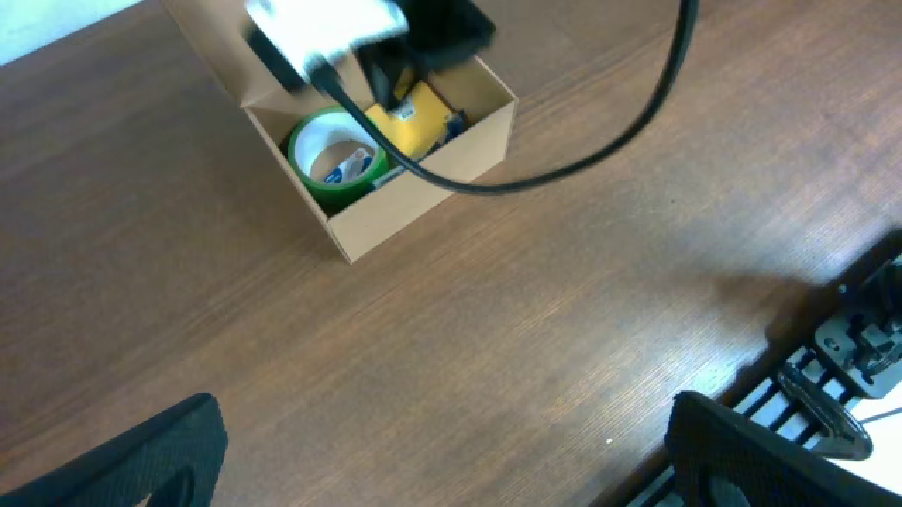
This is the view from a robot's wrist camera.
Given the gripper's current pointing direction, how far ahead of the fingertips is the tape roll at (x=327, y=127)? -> 39.1 centimetres ahead.
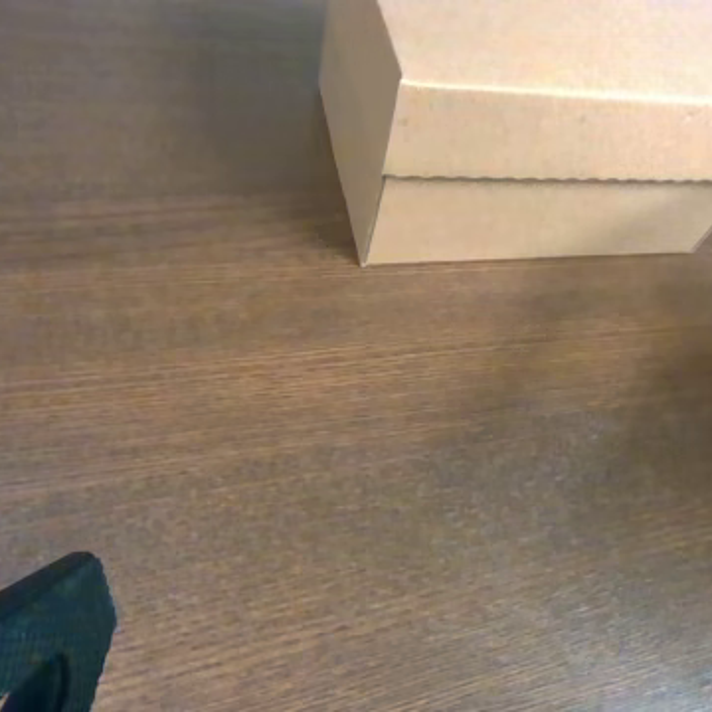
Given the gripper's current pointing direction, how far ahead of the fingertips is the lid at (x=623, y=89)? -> 19.5 centimetres ahead.
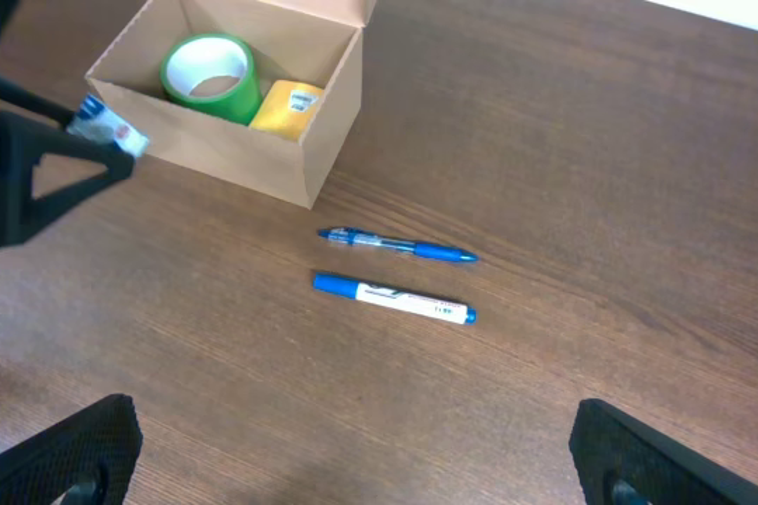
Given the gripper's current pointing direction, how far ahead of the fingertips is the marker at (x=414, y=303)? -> 25.7 centimetres ahead.
